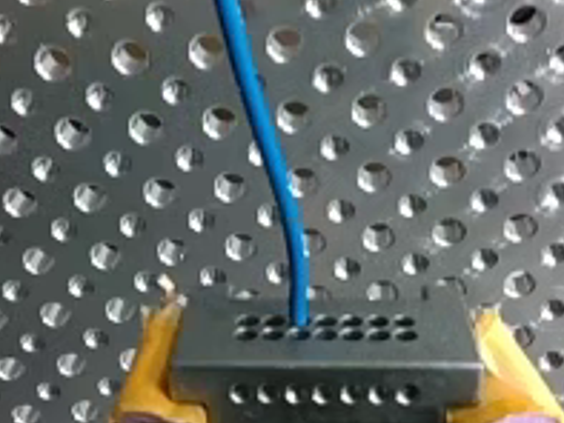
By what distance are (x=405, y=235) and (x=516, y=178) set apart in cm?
3.5

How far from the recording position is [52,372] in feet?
0.917

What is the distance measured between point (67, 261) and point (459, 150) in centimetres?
11.8

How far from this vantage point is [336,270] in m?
0.254

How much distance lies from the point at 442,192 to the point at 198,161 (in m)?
0.068

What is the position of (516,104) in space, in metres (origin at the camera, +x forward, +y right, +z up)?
(0.226, 0.062, 0.028)

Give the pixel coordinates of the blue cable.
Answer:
(241, 78)

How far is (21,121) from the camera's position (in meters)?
0.234

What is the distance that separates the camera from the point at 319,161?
23.5 cm

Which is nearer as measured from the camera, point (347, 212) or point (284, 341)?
point (284, 341)

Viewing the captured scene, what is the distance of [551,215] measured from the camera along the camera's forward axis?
239 millimetres

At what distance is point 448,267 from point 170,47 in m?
0.101

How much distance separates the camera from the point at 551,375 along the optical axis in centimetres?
26.9

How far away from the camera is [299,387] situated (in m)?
0.122

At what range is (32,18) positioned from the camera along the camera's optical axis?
0.720ft

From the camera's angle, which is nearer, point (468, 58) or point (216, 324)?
point (216, 324)

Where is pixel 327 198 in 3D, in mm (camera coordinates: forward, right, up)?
(241, 13, 4)

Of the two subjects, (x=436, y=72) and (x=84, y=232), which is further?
(x=84, y=232)

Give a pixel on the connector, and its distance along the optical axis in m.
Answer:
(324, 347), 0.124 m
